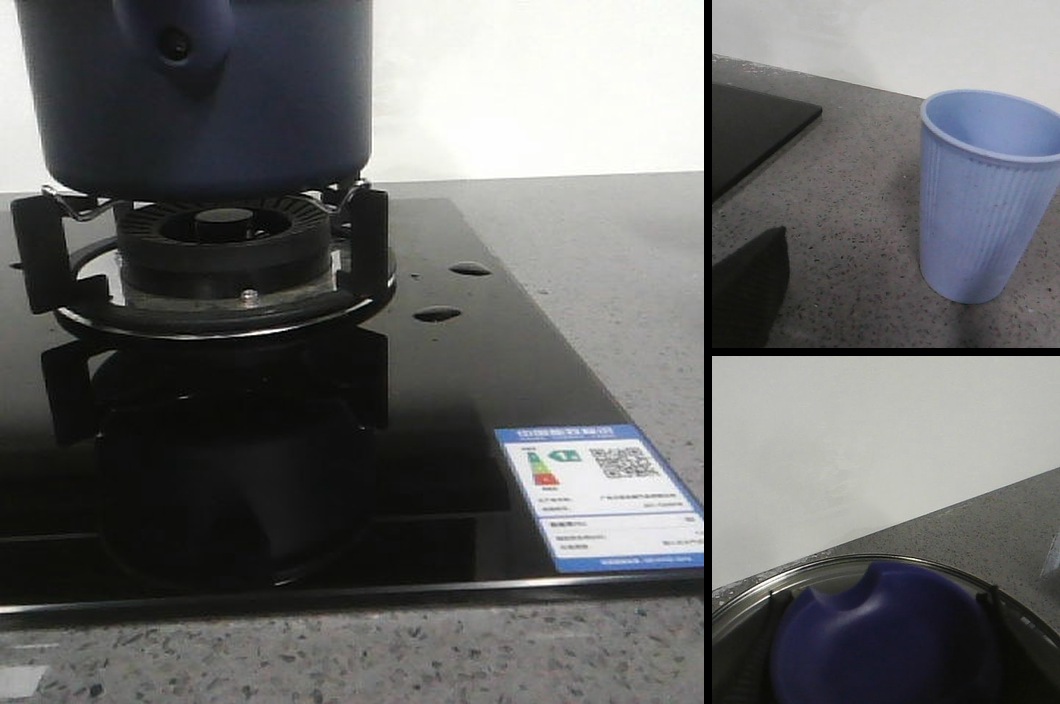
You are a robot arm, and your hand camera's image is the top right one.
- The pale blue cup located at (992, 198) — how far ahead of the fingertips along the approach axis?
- ~2 inches.
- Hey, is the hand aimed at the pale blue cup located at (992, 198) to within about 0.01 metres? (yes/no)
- No.
